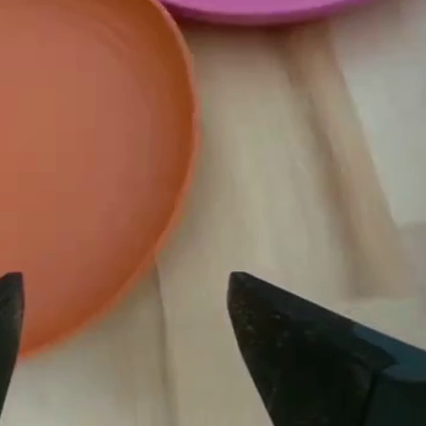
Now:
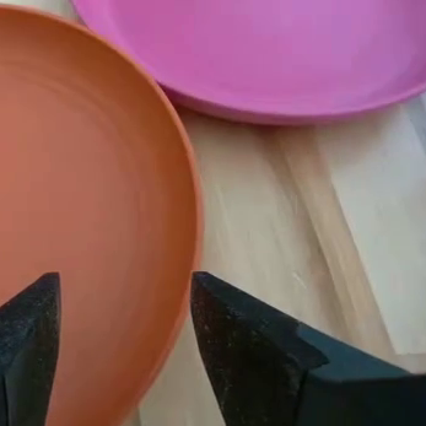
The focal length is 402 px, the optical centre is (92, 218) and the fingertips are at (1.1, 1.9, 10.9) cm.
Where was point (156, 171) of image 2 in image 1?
[170, 87]
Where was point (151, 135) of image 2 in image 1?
[164, 54]
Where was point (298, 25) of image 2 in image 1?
out of view
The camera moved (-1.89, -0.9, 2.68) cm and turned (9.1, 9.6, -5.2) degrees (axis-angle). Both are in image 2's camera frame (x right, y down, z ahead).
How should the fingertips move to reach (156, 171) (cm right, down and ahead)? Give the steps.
Match in image 1: (170, 87)
Lens distortion: small
Corrected for the turn = (170, 87) rotated by (-9.1, -9.6, 5.2) degrees = (108, 161)
Shift in x = 108 - 156 = -48 px
Pixels from centre = 108 - 92 = 16 px
Depth = (focal length * move right - pixels from centre * move ahead) / shift = (402 * (-1.89) - 16 * 2.68) / (-48) = (-759.78 - 42.88) / (-48) = -802.66 / (-48) = 16.7 cm
Right of the camera = (x - centre x) * depth / focal length = (156 - 92) * 16.7 / 402 = 2.7 cm
Down from the camera = (y - centre y) * depth / focal length = (171 - 218) * 16.7 / 402 = -2.0 cm
Offset = (right, down, depth) - fingertips = (2.7, -2.0, 16.7) - (1.1, 1.9, 10.9) = (1.6, -3.9, 5.8) cm
If I closed now, would that point be between the fingertips? no
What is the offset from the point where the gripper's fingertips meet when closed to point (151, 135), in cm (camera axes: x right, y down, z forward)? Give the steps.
Match in image 1: (164, 54)
Lens distortion: small
Corrected for the turn = (164, 54) rotated by (-9.1, -9.6, 5.2) degrees = (105, 130)
Shift in x = 105 - 151 = -46 px
Pixels from centre = 105 - 92 = 13 px
Depth = (focal length * move right - pixels from centre * move ahead) / shift = (402 * (-1.89) - 13 * 2.68) / (-46) = (-759.78 - 34.84) / (-46) = -794.62 / (-46) = 17.3 cm
Right of the camera = (x - centre x) * depth / focal length = (151 - 92) * 17.3 / 402 = 2.5 cm
Down from the camera = (y - centre y) * depth / focal length = (135 - 218) * 17.3 / 402 = -3.6 cm
Offset = (right, down, depth) - fingertips = (2.5, -3.6, 17.3) - (1.1, 1.9, 10.9) = (1.4, -5.5, 6.4) cm
If I closed now, would that point be between the fingertips? no
